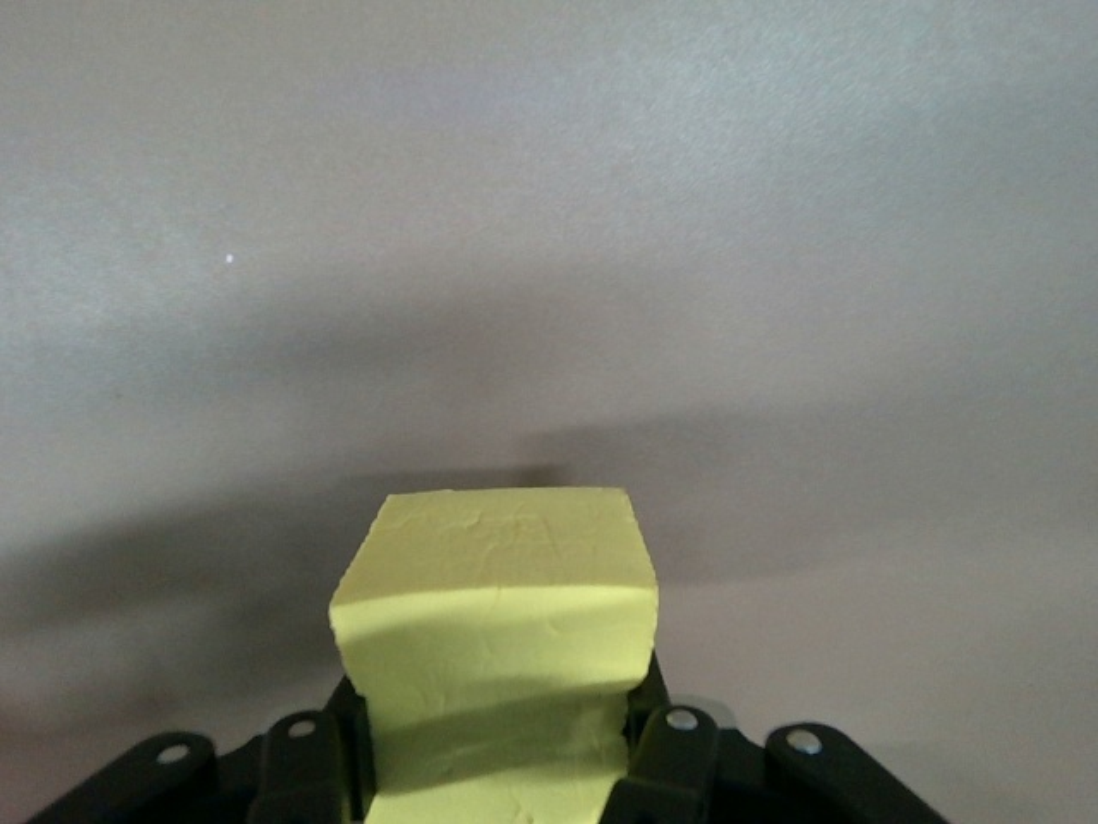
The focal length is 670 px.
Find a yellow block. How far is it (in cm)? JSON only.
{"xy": [493, 610], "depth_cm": 12.2}
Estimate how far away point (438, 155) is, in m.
0.195
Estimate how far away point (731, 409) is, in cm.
21.7
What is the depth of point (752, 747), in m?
0.115
